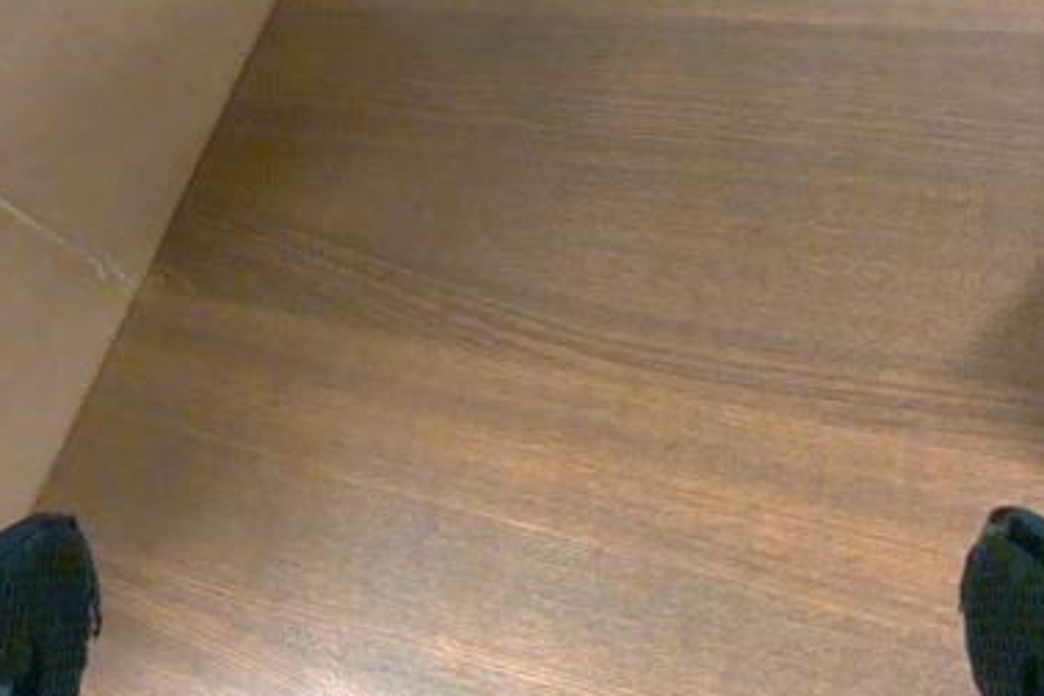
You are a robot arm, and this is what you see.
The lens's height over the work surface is 51.5 cm.
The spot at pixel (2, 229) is 12.5 cm above the work surface.
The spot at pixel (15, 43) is 18.0 cm above the work surface.
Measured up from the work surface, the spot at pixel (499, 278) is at 0.0 cm.
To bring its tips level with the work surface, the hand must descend 41.9 cm.
